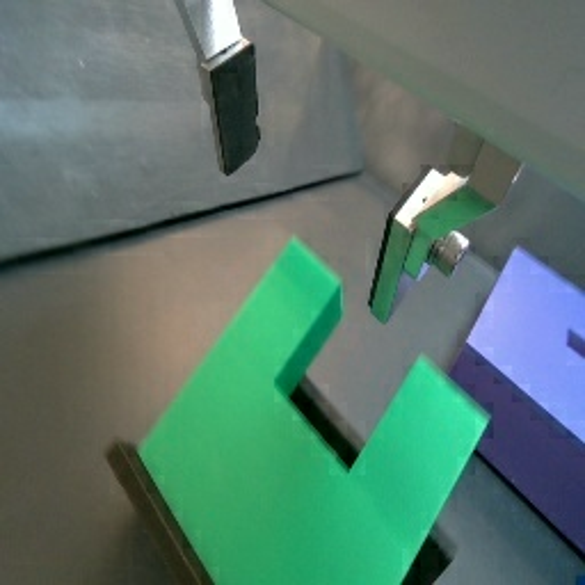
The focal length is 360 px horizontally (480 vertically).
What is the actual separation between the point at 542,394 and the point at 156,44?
376 mm

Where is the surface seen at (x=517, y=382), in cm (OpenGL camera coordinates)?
(15.1, -4.4, -23.0)

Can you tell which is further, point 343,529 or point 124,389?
point 124,389

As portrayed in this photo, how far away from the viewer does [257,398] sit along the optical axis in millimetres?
148

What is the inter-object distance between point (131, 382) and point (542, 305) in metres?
0.350

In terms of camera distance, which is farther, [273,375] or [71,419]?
[71,419]

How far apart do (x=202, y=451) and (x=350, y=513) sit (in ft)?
0.199

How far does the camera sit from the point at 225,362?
15.6 centimetres

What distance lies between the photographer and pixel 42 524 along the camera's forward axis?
150mm

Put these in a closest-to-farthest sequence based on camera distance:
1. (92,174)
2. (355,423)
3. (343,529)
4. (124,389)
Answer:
1. (343,529)
2. (124,389)
3. (355,423)
4. (92,174)

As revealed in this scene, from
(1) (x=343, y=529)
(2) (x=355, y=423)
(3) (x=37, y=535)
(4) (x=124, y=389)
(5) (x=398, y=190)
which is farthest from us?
(5) (x=398, y=190)

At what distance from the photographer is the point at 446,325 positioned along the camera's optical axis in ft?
1.188

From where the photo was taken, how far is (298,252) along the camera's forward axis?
0.167 m

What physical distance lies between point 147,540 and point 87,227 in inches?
7.04

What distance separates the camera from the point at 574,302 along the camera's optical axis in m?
0.357

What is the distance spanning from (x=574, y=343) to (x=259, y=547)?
0.325m

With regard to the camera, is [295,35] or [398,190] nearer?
[295,35]

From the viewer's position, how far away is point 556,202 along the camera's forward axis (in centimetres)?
45.0

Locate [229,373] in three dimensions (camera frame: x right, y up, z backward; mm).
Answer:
(-24, -26, -153)

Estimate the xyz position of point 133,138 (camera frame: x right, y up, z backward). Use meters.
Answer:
(-0.128, 0.097, -0.297)

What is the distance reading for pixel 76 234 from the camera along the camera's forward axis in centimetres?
25.5

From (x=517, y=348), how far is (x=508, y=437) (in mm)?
52

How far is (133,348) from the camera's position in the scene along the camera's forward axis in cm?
22.2
